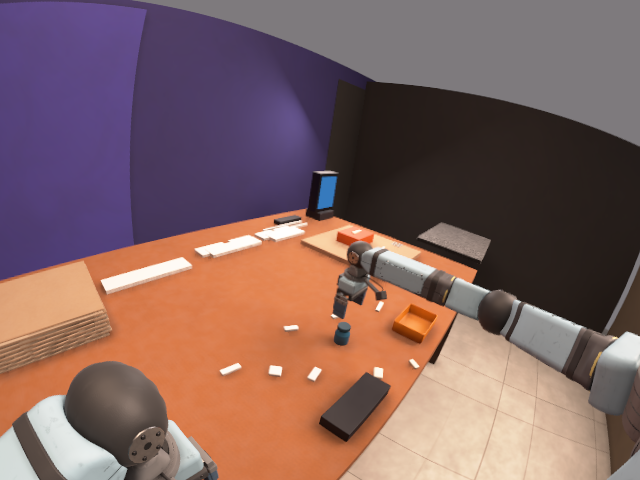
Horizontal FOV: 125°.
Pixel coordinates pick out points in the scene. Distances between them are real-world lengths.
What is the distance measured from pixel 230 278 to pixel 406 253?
0.97 meters

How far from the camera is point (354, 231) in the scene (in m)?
1.64

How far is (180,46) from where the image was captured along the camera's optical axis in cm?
128.2

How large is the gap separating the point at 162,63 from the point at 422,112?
2.25 m

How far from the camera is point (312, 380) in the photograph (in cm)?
71.7

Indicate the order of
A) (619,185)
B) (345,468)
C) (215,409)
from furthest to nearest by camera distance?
(619,185)
(215,409)
(345,468)

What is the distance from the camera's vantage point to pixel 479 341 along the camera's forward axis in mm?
2072

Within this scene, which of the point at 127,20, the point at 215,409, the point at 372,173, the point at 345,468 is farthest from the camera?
the point at 372,173

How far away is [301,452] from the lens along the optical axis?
514mm

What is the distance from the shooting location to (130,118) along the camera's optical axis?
48.43 inches

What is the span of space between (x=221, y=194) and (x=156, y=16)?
1.24 metres

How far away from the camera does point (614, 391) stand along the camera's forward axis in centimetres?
21.7

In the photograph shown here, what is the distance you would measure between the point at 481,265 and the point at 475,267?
64 mm

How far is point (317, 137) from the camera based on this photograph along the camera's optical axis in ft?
8.21

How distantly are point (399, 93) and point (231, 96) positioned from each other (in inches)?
67.61

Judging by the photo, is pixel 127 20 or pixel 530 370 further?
pixel 530 370

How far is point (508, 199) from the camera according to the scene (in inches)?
86.51

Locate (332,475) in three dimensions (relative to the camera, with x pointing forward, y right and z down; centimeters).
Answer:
(46.7, 2.6, 48.2)

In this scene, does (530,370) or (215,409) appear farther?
(530,370)

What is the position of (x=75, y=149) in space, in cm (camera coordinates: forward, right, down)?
(104.7, -120.2, -44.5)

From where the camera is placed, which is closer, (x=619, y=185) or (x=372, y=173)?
(x=619, y=185)

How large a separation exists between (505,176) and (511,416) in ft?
6.25

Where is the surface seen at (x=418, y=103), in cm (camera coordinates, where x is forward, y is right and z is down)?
(251.0, 94.6, -131.1)
